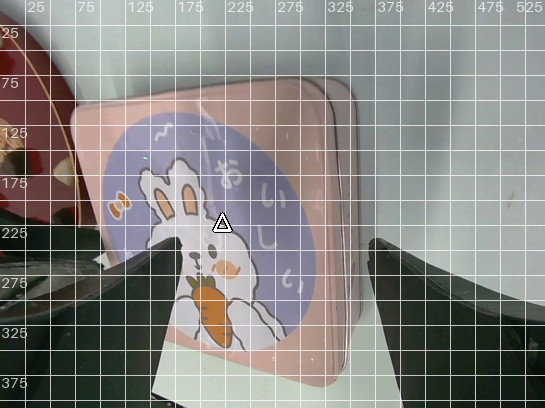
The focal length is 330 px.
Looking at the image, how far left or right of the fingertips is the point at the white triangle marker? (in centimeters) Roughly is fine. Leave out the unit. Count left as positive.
+3
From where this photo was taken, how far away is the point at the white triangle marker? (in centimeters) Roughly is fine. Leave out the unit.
20
